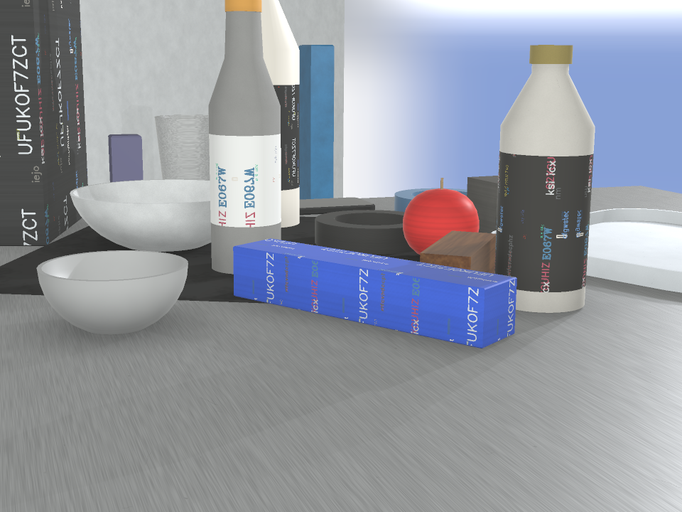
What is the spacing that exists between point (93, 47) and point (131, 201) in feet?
10.701

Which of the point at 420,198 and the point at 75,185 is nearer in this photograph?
the point at 420,198

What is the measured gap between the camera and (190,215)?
0.851m

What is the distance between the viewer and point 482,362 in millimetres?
581

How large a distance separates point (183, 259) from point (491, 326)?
0.215m

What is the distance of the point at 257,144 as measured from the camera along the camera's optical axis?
78.4 cm

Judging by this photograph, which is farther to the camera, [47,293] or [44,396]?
[47,293]

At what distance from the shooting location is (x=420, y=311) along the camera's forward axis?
0.625m

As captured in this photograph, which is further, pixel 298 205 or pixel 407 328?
pixel 298 205

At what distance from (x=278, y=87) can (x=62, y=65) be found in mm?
225

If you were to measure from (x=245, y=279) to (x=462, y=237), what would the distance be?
0.549ft

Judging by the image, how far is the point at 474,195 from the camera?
1.006m

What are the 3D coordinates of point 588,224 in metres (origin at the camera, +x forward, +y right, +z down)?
(0.695, 0.179, -0.023)

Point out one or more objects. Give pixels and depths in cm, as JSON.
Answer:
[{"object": "bottle", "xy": [244, 141], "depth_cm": 78.1}]

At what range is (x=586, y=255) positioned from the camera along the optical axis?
69.8 cm

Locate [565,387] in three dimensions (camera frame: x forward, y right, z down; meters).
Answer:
(0.538, 0.126, 0.073)

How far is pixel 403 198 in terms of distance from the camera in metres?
1.083

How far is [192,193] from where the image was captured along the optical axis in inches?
39.43
